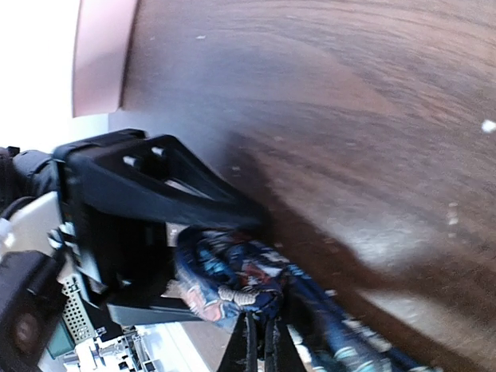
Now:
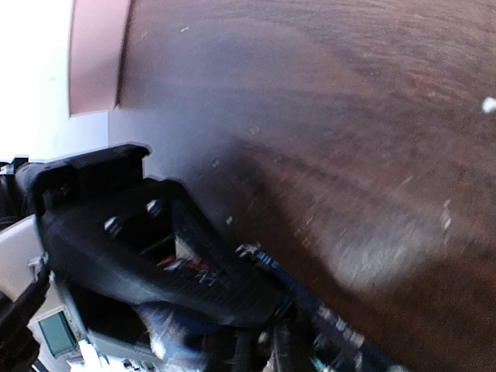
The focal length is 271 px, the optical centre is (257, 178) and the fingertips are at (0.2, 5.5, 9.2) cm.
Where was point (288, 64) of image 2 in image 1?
[312, 80]
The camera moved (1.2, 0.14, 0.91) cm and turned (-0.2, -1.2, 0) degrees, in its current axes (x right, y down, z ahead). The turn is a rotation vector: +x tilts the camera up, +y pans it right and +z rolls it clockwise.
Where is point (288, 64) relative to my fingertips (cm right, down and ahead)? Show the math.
Match in image 1: (312, 80)
Lens distortion: small
With the camera's turn undone = (312, 80) rotated by (0.2, 1.2, 0) degrees = (318, 78)
Disparity in x = 318 - 288 = 30 px
Pixels from centre = 318 - 257 = 61 px
Depth = (focal length * move right - pixels from centre * move ahead) / disparity = (271 * 1.2 - 61 * 0.91) / 30 = (325.2 - 55.51) / 30 = 269.69 / 30 = 9.0 cm
Right of the camera: about 1.1 cm
Down from the camera: about -4.1 cm
Offset = (right, down, depth) - fingertips = (1.1, -4.1, 9.0) - (0.2, 5.5, 9.2) = (0.9, -9.6, -0.2) cm
Would the fingertips close on that exact spot? no
